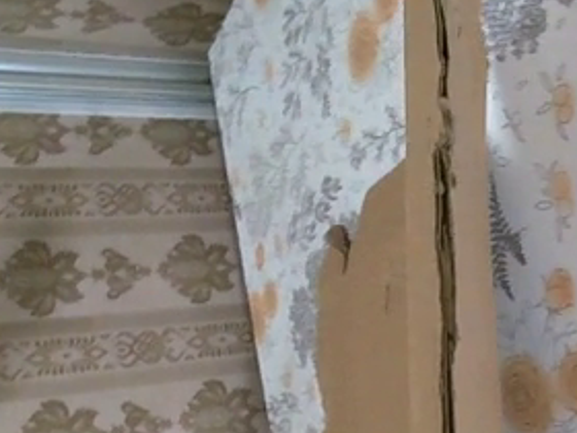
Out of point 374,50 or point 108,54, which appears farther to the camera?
point 108,54

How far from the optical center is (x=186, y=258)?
78.9 centimetres

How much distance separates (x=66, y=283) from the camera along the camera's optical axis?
746mm

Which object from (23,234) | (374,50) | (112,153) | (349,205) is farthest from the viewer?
(112,153)

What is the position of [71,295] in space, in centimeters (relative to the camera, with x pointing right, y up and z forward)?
(-18.6, -7.1, 74.4)

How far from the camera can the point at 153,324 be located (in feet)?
2.48

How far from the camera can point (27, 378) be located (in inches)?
27.82

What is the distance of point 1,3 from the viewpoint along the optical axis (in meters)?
0.71

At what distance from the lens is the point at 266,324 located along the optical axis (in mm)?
668

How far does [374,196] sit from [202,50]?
0.39 metres

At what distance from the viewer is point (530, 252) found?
0.35 metres

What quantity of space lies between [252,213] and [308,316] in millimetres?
132

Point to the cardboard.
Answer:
(435, 225)

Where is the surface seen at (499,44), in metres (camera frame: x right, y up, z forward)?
(0.096, 0.078, 0.364)

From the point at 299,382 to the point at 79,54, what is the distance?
0.38 metres

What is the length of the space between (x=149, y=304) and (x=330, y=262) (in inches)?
10.96

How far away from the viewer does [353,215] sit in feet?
1.68

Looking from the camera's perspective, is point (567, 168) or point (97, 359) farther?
point (97, 359)
